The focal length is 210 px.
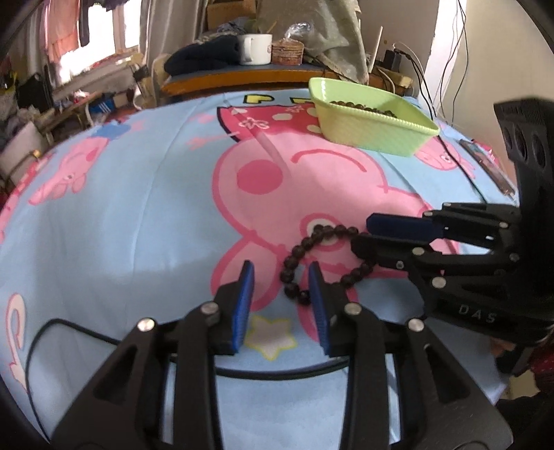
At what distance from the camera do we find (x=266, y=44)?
0.372m

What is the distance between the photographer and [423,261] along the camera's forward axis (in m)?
0.089

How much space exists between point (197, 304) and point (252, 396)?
6.1 centimetres

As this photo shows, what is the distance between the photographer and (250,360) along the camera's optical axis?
0.094 meters

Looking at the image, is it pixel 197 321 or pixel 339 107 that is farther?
pixel 339 107

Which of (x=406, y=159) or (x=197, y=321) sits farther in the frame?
(x=406, y=159)

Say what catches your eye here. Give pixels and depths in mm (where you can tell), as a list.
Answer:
- dark flat strip [488, 166]
- blue cartoon-pig sheet [121, 207]: 155 mm
- black cable [103, 338]
- dark beaded bracelet [305, 256]

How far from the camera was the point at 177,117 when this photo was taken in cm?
28.3

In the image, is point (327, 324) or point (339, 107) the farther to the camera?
point (339, 107)

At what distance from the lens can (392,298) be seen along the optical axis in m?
0.118

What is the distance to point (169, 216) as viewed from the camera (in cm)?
15.3

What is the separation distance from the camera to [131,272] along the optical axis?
119mm

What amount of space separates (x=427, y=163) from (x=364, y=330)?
0.879ft

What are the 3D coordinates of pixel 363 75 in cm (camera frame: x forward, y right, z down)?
(40.2, 20.1, -34.5)

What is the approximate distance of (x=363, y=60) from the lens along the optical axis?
1.215ft

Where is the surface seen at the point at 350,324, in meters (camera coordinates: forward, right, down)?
(0.067, 0.026, 0.038)

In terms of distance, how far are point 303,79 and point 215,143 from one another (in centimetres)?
33.1

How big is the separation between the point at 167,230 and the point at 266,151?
12.7cm
